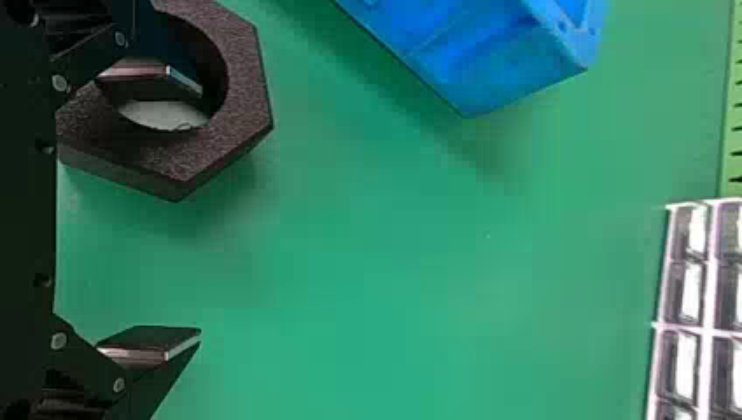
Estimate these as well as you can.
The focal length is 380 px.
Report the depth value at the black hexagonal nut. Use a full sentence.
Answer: Measured from the camera, the black hexagonal nut is 15.0 cm away.
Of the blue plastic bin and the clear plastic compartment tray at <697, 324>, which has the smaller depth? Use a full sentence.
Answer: Comparing how far the blue plastic bin and the clear plastic compartment tray at <697, 324> are from the camera, the nearer is the blue plastic bin.
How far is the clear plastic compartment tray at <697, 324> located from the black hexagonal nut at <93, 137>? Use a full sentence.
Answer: The segment joining the clear plastic compartment tray at <697, 324> and the black hexagonal nut at <93, 137> has a length of 55.1 cm.
